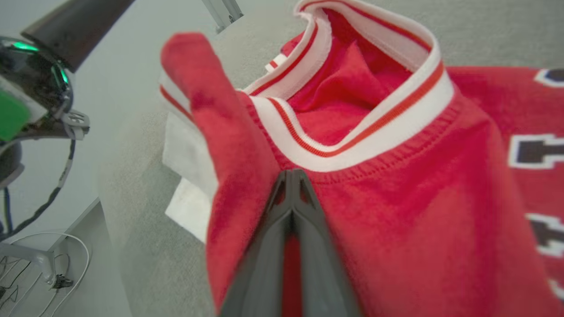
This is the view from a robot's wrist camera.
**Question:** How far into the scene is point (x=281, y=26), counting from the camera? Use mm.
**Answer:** 330 mm

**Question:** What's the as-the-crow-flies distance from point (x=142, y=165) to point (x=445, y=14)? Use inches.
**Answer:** 13.9 in

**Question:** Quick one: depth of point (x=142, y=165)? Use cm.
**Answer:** 26.5 cm

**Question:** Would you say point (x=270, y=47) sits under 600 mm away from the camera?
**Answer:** yep

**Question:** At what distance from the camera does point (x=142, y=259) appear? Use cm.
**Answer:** 18.3 cm

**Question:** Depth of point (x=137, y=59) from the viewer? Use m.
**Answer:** 0.881 m

